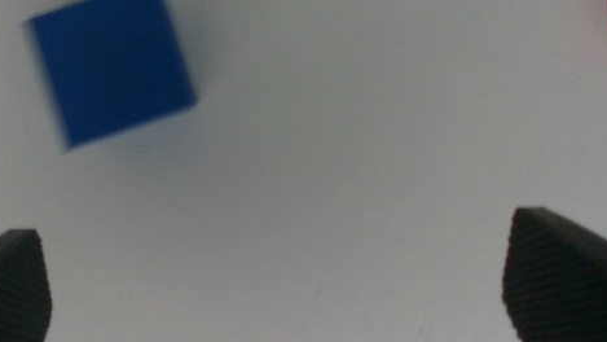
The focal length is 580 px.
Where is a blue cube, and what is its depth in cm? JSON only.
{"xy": [108, 43], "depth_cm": 21.3}
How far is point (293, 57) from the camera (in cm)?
27.1
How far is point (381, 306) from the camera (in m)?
0.28
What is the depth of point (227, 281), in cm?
28.0
